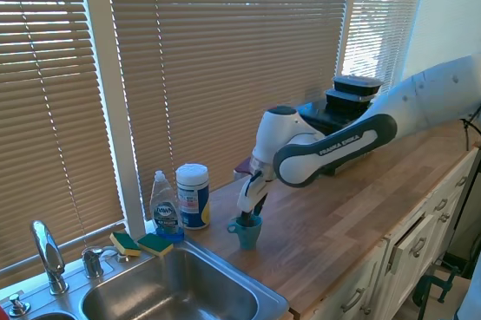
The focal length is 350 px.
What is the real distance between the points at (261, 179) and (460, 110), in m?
0.43
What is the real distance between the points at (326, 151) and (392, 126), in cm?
12.6
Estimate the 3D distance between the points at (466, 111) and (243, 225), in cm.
56.9
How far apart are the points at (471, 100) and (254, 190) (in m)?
0.46
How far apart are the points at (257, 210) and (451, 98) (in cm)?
56.5
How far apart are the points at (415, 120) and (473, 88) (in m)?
0.10
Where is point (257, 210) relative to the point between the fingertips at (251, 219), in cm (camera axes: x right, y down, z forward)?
2.0, -2.8, 2.2
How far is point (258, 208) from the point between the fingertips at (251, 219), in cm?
4.3
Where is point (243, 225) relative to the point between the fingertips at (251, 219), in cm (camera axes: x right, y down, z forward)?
-2.6, 1.3, -4.1
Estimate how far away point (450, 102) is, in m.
0.62
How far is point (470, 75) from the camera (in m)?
0.60
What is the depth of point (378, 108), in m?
0.67
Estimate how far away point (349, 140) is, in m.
0.69
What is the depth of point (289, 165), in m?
0.74
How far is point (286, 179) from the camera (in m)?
0.76
